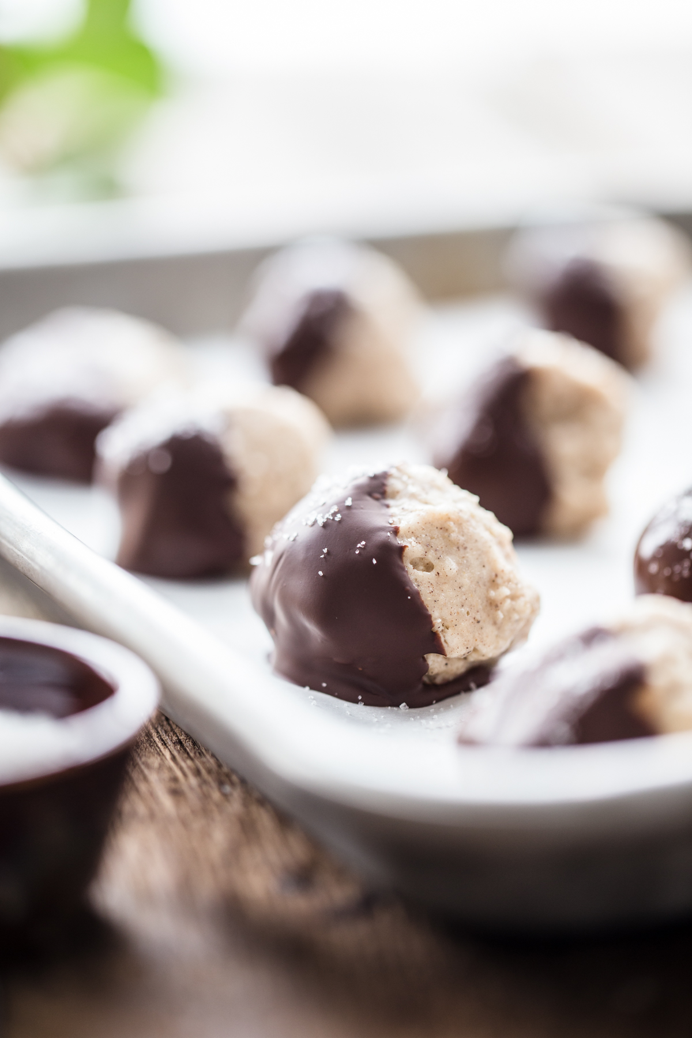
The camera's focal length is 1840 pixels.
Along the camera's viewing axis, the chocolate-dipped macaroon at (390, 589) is 246 millimetres out.
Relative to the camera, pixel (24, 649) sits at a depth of 211 millimetres.
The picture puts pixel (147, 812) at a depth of 214 millimetres.
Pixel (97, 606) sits 238 millimetres from the camera.
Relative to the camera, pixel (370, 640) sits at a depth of 247 millimetres.
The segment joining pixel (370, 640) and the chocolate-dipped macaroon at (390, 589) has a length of 7 millimetres.
